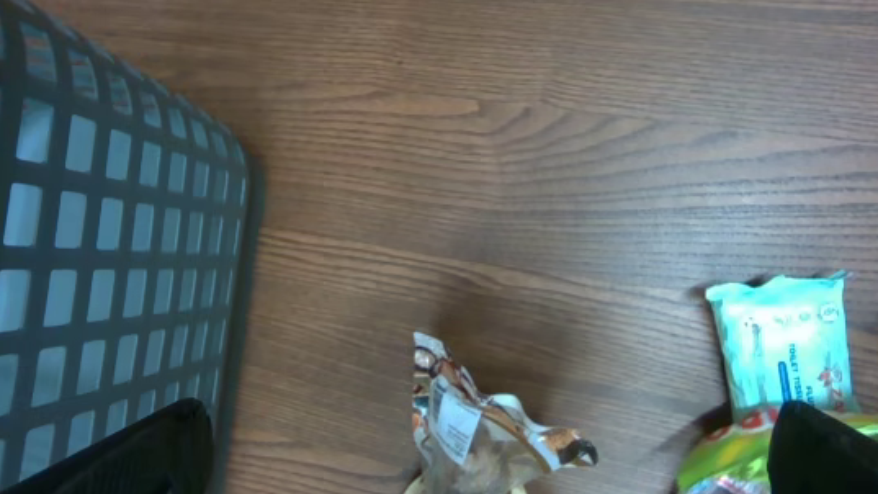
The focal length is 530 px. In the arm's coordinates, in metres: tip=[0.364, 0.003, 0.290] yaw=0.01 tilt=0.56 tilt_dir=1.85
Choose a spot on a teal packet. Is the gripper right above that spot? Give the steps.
Teal packet: pixel (780, 318)
Spot straight below the gripper: (548, 326)
Error right in the image ≈ 0.144 m
Error up in the image ≈ 0.010 m
Image right, in the arm's axes = (cos(yaw), sin(yaw)) = (cos(0.01), sin(0.01)) = (1.000, 0.010)
Image up, in the arm's axes = (-sin(yaw), cos(yaw)) = (-0.010, 1.000)
Move = error right × image right + error up × image up = 0.144 × (1.000, 0.010) + 0.010 × (-0.010, 1.000) = (0.144, 0.011) m
Goal = tip + move = (0.364, 0.003) + (0.144, 0.011) = (0.508, 0.014) m
Length of the move = √(0.144² + 0.011²) = 0.144 m
Lined up (within 0.02 m)? 0.144 ≥ 0.02, so no
